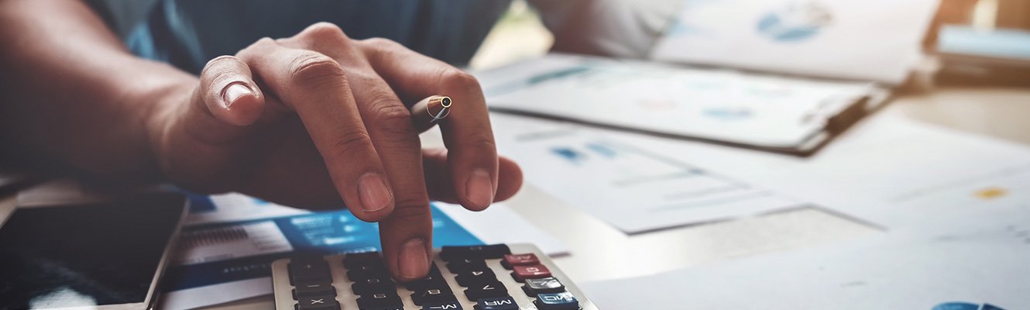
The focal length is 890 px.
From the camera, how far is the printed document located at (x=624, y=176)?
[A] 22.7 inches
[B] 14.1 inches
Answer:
[A] 22.7 inches
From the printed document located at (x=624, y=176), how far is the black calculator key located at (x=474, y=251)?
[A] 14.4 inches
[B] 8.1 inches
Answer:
[B] 8.1 inches
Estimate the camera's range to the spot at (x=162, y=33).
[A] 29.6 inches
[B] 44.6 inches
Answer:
[A] 29.6 inches
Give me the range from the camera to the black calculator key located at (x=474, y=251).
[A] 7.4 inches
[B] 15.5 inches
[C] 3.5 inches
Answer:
[B] 15.5 inches
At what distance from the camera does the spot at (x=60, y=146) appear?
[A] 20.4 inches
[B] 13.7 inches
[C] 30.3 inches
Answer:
[A] 20.4 inches
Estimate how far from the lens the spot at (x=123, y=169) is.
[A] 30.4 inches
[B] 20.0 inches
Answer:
[B] 20.0 inches
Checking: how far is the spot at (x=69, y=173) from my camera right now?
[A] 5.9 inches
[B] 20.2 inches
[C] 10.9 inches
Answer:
[B] 20.2 inches
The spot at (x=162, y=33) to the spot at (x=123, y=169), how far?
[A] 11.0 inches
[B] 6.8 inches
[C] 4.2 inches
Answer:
[A] 11.0 inches
